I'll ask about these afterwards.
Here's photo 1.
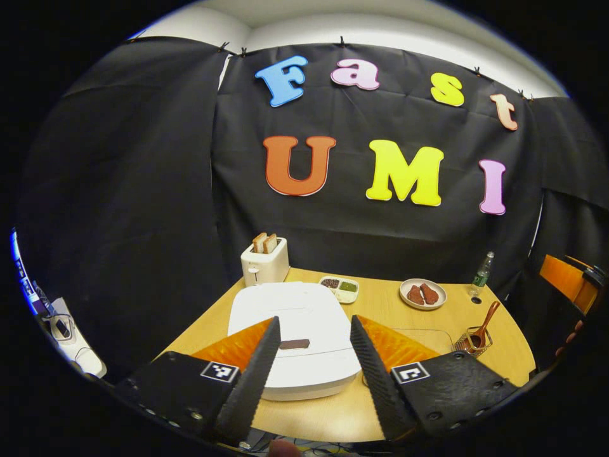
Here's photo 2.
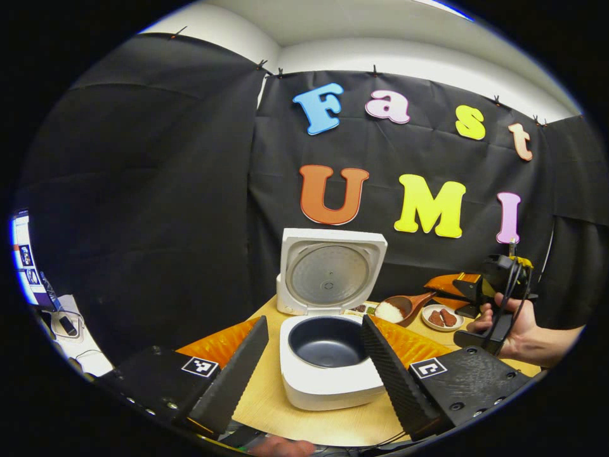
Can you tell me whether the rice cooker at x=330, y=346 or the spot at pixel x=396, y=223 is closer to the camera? rice cooker at x=330, y=346
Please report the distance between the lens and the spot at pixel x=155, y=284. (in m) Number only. 0.564
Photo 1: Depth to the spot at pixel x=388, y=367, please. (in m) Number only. 0.067
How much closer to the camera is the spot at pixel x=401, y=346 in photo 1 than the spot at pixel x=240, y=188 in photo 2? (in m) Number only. 0.786
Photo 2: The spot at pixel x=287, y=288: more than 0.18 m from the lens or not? yes
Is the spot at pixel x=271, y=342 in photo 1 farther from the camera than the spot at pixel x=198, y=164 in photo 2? no
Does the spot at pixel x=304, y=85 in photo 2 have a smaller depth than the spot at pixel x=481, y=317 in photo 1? no
